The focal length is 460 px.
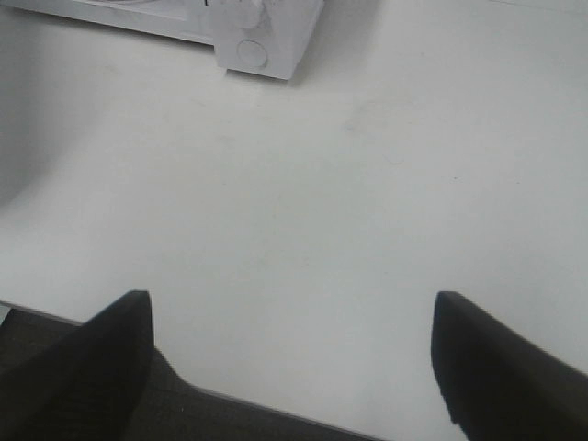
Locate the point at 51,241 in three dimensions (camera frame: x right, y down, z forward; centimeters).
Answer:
(-23.3, 3.7, 44.4)

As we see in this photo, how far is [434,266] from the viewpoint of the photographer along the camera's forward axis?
43.0 cm

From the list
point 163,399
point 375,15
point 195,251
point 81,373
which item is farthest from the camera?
point 375,15

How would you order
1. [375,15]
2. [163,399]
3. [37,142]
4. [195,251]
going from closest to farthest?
[163,399] → [195,251] → [37,142] → [375,15]

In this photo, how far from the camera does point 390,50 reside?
1.954ft

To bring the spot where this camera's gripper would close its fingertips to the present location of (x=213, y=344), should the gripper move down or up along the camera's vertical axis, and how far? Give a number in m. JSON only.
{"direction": "down", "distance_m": 0.090}

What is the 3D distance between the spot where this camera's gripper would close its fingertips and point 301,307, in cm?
29.7

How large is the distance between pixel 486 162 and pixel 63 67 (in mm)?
514

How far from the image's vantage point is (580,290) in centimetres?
41.8

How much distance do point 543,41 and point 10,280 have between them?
2.218 ft

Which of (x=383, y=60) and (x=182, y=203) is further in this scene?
(x=383, y=60)

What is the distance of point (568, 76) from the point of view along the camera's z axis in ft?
1.879

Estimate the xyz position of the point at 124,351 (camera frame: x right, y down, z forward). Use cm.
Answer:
(-3.6, 3.1, 9.7)

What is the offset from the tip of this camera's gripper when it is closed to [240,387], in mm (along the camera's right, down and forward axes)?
(-44, 119, 256)

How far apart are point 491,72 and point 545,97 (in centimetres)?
7.0

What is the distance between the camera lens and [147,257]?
0.436 meters

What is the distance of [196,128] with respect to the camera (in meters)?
0.524

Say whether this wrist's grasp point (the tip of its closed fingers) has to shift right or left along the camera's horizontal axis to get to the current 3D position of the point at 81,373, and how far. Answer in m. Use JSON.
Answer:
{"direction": "left", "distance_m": 0.036}

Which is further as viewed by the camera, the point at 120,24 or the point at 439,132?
the point at 120,24

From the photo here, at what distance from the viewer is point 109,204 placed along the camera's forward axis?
46.7cm

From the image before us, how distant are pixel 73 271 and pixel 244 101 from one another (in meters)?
0.263

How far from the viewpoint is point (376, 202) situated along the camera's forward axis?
1.537ft

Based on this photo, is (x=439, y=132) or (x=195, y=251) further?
(x=439, y=132)

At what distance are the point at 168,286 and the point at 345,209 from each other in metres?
0.186

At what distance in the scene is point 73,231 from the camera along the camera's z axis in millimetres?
451

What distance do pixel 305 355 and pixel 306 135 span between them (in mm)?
242

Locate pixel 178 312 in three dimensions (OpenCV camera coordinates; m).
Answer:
(-0.103, 0.098, 0.409)
